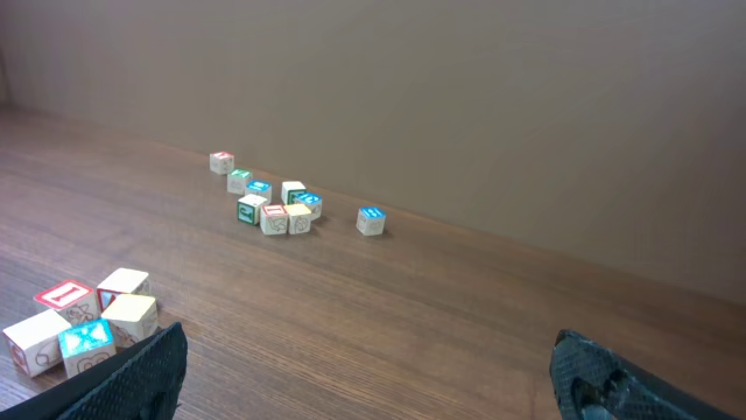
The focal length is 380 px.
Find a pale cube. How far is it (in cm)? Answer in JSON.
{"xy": [32, 342], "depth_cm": 26.3}
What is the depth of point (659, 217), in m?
0.54
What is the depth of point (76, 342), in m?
0.27
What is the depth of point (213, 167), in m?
0.66
